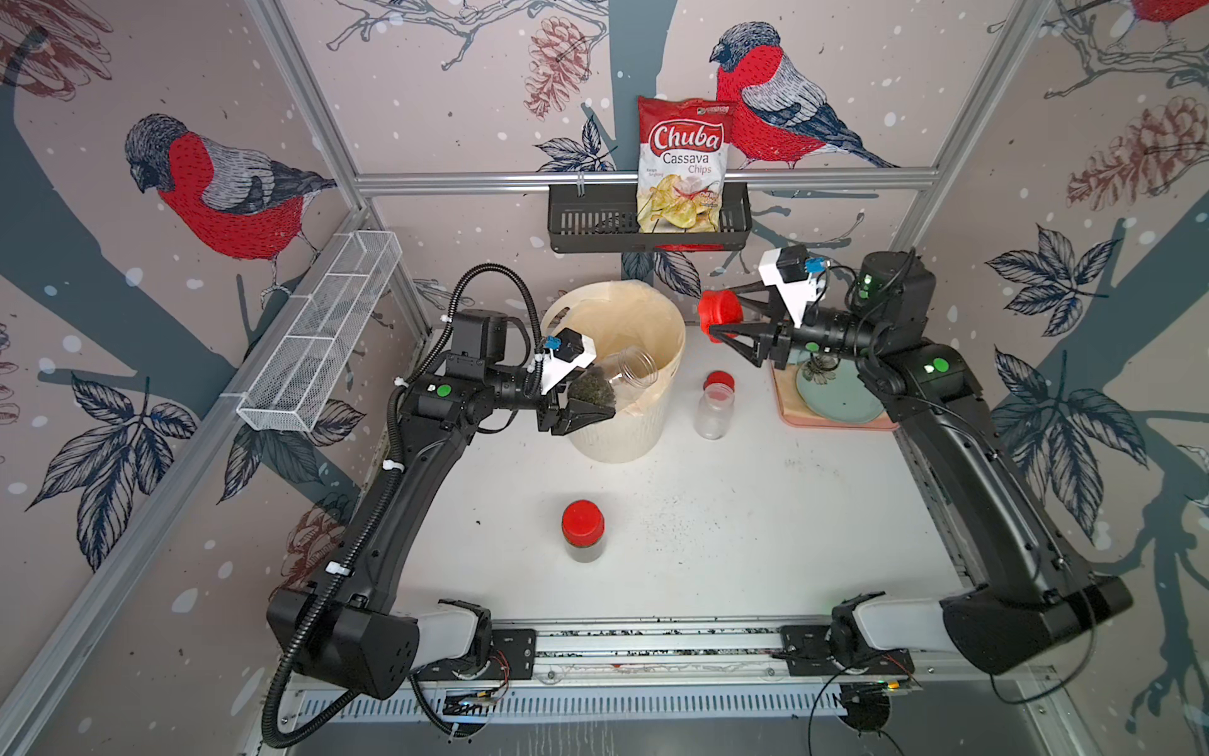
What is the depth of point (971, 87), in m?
0.844
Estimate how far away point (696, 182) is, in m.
0.885
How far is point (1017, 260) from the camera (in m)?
0.784
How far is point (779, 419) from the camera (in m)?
1.044
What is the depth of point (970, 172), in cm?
90.4
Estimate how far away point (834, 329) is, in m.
0.532
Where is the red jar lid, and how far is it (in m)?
(718, 376), 1.125 m
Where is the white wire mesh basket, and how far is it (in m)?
(320, 325), 0.811 m
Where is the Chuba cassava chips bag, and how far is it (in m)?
(682, 143), 0.858 m
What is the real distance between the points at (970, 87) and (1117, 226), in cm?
38.8
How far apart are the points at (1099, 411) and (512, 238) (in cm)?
110.3
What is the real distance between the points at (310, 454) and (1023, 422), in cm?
126.3
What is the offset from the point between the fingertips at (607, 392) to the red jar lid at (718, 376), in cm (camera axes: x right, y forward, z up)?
26.1, 46.0, 1.1
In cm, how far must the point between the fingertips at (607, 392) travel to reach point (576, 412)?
8.4
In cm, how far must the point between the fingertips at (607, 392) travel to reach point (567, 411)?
9.2
